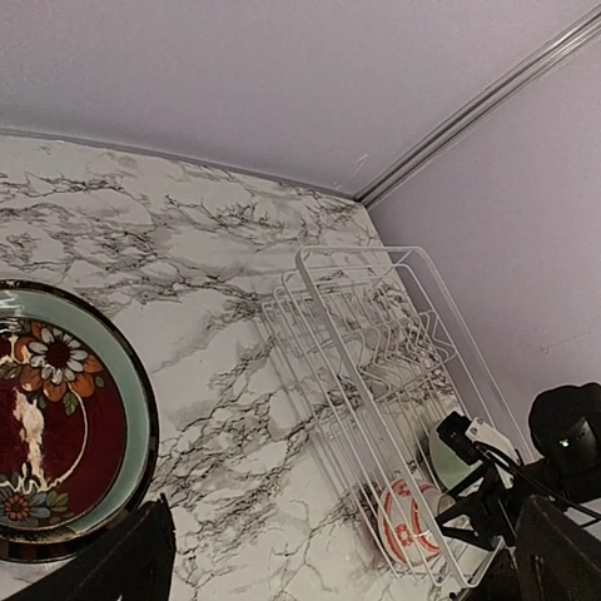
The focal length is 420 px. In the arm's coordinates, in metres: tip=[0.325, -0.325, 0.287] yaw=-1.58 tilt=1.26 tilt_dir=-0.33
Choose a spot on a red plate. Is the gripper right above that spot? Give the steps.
Red plate: pixel (29, 416)
Spot straight below the gripper: (92, 552)
Offset right in the picture ≈ -0.077 m
Offset up in the picture ≈ 0.080 m
Picture right, in the arm's axes = (cos(yaw), sin(yaw)) = (cos(-1.58), sin(-1.58)) = (-0.009, -1.000)
Picture up, in the arm's axes = (-sin(yaw), cos(yaw)) = (1.000, -0.009)
Move = offset right * picture right + offset up * picture up = -0.077 * (-0.009, -1.000) + 0.080 * (1.000, -0.009) = (0.081, 0.076) m
New position = tip + move = (0.325, -0.325) + (0.081, 0.076) = (0.406, -0.249) m
Distance to move = sqrt(0.081^2 + 0.076^2) = 0.111 m
Lined up (within 0.02 m)? 0.111 >= 0.02, so no
